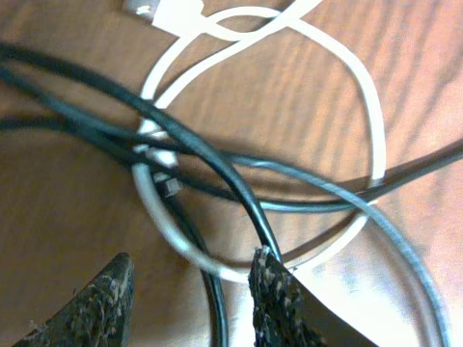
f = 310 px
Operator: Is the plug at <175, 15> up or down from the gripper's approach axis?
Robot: up
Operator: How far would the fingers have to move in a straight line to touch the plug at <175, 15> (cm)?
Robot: 11.1 centimeters
